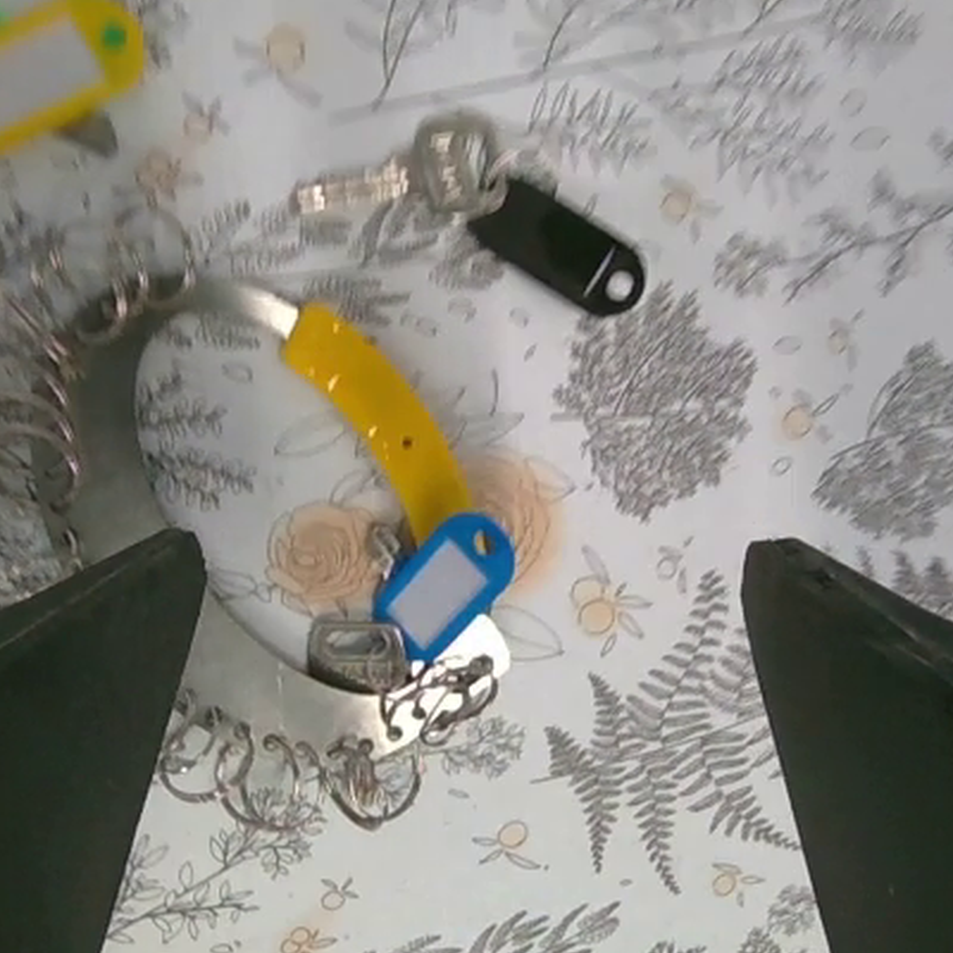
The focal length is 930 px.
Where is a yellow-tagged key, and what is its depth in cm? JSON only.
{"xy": [44, 67], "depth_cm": 19.9}
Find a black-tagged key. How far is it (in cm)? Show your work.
Location: (537, 234)
Endpoints: (499, 210), (638, 297)
Apparent size = √((638 − 499)² + (297 − 210)²) = 164 px
Actual size ≈ 4.4 cm
Depth = focal length × actual size / apparent size = 930 × 4.4 / 164 = 25.0 cm
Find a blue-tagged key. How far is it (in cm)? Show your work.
Location: (463, 568)
Endpoints: (417, 551), (476, 614)
Apparent size = √((476 − 417)² + (614 − 551)²) = 86 px
Actual size ≈ 2.1 cm
Depth = focal length × actual size / apparent size = 930 × 2.1 / 86 = 22.7 cm
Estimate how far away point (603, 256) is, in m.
0.235
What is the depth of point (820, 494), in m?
0.273
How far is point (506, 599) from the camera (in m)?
0.251
